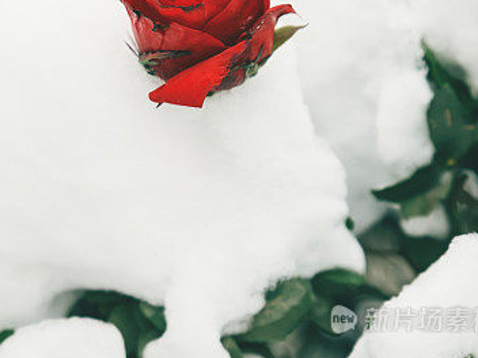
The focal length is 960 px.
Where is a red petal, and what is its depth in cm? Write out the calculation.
Location: (222, 65)
Opposite edges: (156, 103), (295, 11)
Size in the image = √((295 - 156)² + (103 - 11)²) = 167 px
Actual size ≈ 5.3 cm
Depth = focal length · actual size / size in the image = 960 · 5.3 / 167 = 30.5 cm
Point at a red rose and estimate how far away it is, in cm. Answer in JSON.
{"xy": [196, 10], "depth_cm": 29.4}
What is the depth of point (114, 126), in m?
0.335
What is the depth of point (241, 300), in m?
0.341
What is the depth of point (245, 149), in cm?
33.9
